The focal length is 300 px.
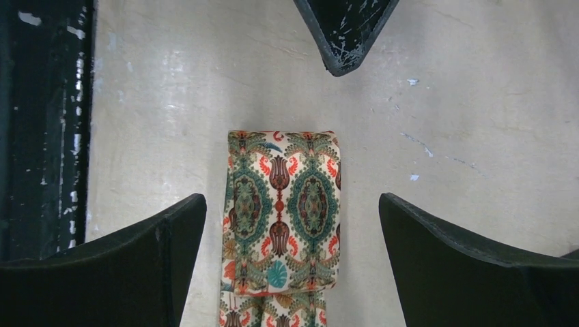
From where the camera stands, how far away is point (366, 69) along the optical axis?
215 millimetres

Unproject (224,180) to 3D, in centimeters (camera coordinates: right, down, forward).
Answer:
(-5.0, 0.8, 20.8)

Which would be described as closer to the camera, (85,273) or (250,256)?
(85,273)

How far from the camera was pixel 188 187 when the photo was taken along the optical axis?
206 millimetres

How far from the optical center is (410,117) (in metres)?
0.218

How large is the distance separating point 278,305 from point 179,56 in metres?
0.181

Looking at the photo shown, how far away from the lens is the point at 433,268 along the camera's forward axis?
9.2cm

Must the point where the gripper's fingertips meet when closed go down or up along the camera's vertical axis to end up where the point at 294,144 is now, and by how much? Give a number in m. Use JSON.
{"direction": "up", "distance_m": 0.029}

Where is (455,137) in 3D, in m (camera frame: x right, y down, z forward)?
(0.120, -0.024, 0.221)

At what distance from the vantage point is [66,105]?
7.72 inches

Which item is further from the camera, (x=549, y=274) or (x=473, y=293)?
(x=473, y=293)

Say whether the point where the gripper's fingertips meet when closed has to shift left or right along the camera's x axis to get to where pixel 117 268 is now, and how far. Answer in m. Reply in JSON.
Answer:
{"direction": "left", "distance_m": 0.044}

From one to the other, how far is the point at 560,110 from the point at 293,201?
8.93 inches

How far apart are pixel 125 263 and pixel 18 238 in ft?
0.591

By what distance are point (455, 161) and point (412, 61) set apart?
0.267 ft

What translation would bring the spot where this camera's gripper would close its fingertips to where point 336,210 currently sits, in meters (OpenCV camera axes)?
(0.025, 0.009, 0.019)

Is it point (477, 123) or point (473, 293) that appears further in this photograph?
point (477, 123)

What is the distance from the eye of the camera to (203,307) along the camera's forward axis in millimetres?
207

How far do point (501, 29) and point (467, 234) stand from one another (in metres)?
0.211

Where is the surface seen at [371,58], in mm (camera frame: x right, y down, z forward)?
(55, -81, 215)

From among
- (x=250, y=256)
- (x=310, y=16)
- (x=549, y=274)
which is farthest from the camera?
(x=250, y=256)

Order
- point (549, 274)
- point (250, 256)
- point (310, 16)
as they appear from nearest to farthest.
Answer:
point (549, 274) < point (310, 16) < point (250, 256)

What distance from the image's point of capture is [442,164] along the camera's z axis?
221 mm

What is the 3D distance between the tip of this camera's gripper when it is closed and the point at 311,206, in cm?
1.9

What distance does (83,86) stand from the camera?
19.8 centimetres

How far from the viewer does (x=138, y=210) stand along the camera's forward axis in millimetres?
204

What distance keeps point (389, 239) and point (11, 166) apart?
0.785ft
